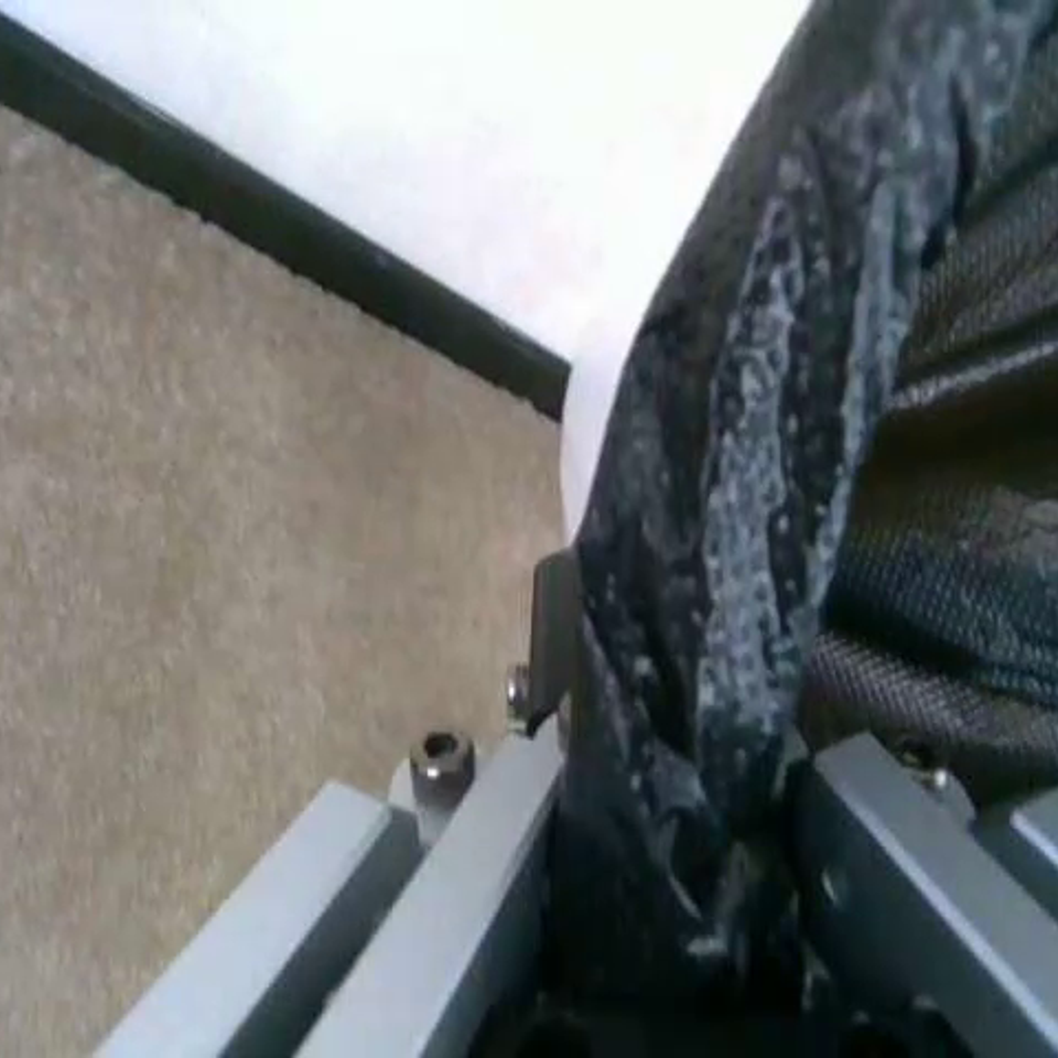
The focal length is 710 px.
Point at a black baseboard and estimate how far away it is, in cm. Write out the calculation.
Position in the image: (340, 258)
Edges: (206, 216), (238, 161)
Span in the image = √((238 - 206)² + (216 - 161)²) = 64 px
Actual span ≈ 4.1 cm
Distance = focal length × actual span / span in the image = 710 × 4.1 / 64 = 45.5 cm
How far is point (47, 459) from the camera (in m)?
0.384
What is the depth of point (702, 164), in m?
0.391
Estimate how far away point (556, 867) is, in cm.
8.1
